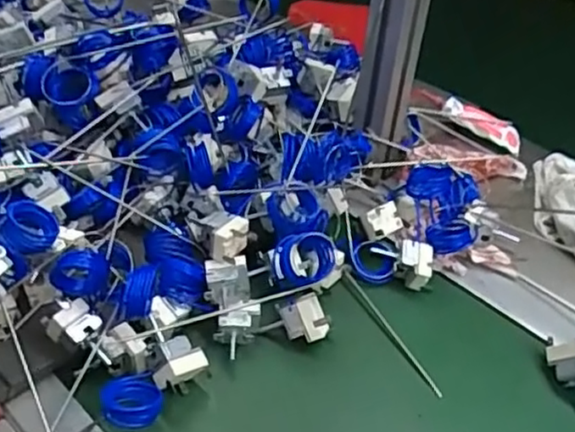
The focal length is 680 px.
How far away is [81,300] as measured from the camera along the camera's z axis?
52.9cm

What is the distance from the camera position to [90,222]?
0.585 m

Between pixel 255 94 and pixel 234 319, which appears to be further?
pixel 255 94

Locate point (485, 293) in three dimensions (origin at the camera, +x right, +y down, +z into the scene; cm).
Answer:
(18.9, 7.4, 65.4)

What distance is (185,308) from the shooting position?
1.875ft

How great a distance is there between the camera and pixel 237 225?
0.583 meters

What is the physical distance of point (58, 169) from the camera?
22.77 inches

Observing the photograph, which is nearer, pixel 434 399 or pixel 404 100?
pixel 434 399

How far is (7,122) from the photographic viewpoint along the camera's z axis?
0.572m

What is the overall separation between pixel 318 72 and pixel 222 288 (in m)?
0.292

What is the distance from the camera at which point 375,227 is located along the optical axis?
25.75 inches

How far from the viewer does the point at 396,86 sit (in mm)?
709

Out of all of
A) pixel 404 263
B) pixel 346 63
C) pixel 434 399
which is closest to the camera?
pixel 434 399

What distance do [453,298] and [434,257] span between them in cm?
4.2

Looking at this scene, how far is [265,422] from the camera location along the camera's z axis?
20.89 inches

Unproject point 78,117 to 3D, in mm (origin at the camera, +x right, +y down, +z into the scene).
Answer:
(-196, -92, 637)

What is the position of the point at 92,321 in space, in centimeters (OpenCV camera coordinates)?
(-15.2, 8.2, 52.8)

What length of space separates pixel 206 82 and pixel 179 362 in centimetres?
28.7

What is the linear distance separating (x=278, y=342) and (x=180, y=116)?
0.223 m

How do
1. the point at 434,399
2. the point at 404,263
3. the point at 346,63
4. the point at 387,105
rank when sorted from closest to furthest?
the point at 434,399 → the point at 404,263 → the point at 387,105 → the point at 346,63

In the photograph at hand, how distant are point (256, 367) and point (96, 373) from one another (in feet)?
0.422

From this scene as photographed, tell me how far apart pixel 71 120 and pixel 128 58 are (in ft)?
0.260

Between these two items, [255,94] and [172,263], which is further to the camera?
[255,94]
